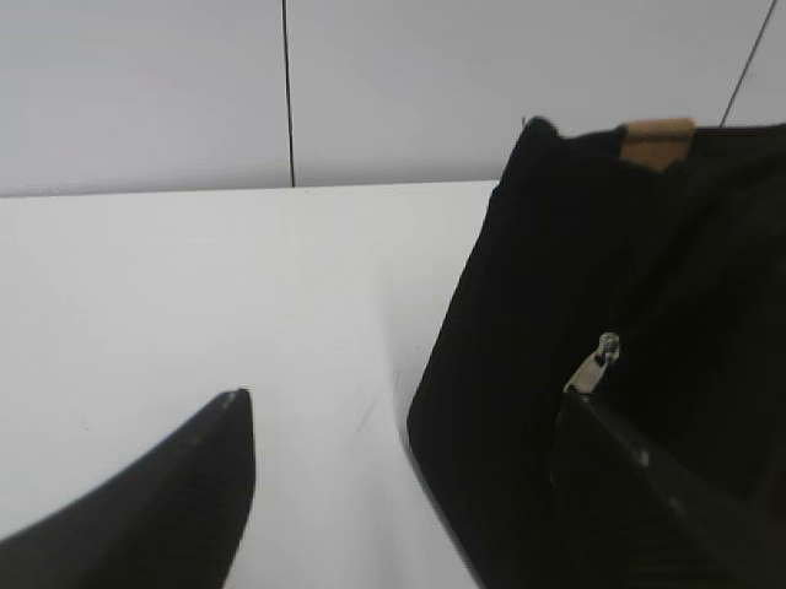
distance, fingertips to the bag at <515, 368>: 10.2 cm
